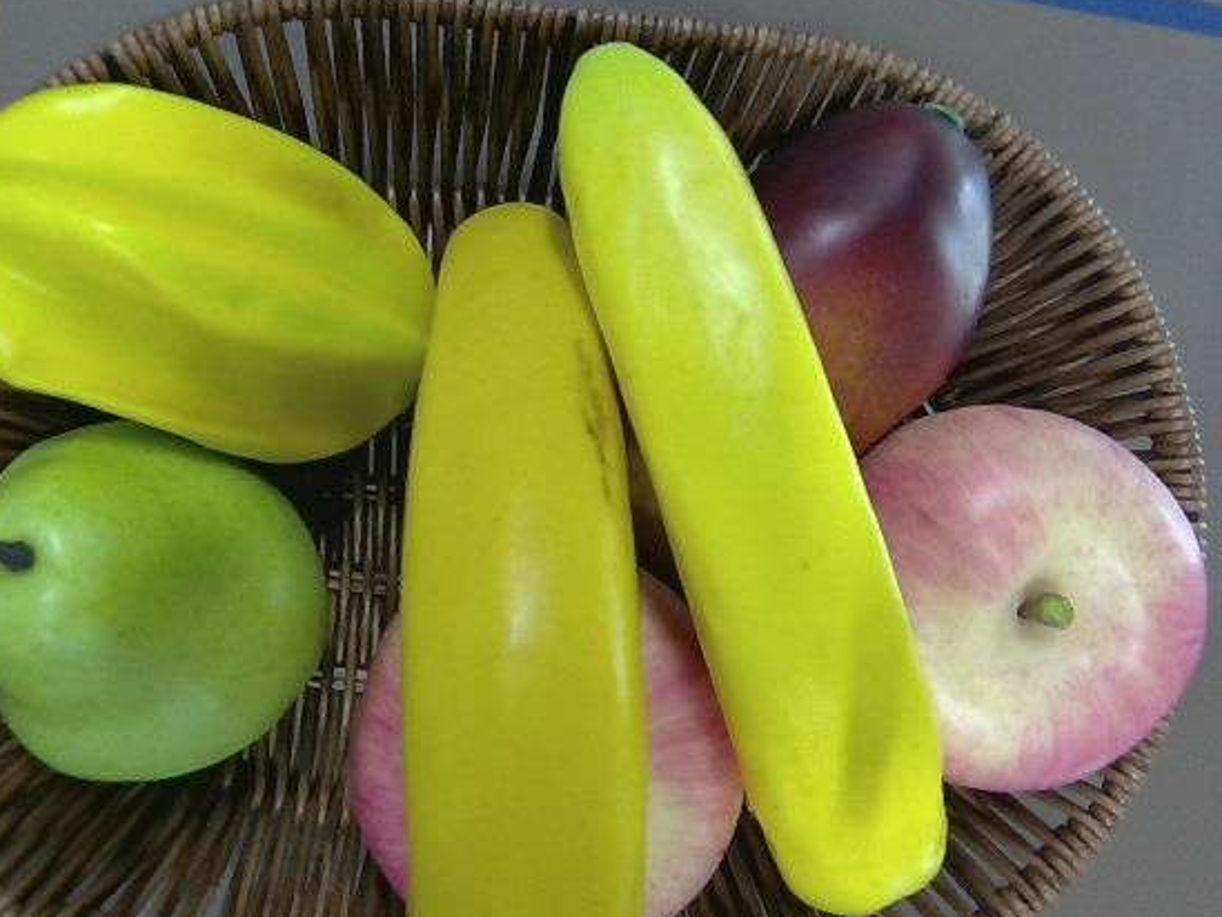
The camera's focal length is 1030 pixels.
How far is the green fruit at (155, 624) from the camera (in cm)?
20.1
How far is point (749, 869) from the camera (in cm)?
24.1
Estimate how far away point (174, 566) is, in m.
0.189
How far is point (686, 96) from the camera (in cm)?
19.8
